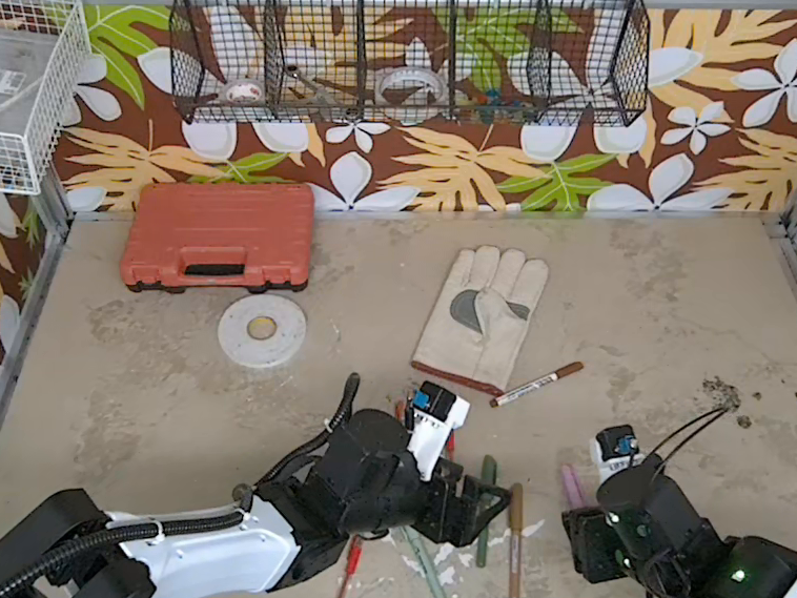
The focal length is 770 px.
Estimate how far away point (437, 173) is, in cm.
121.2
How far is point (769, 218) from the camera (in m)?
1.265
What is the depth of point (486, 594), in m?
0.864
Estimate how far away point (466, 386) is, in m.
1.032
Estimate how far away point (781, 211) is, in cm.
125.4
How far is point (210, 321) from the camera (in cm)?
109.7
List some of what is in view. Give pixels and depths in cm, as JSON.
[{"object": "red plastic tool case", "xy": [184, 235], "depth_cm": 116.0}]
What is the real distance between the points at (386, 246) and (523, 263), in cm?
21.0
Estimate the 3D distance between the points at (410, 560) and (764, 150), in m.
0.809
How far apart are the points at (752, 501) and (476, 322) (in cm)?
41.0
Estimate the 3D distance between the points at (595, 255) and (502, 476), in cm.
41.4
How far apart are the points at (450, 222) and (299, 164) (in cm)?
26.5
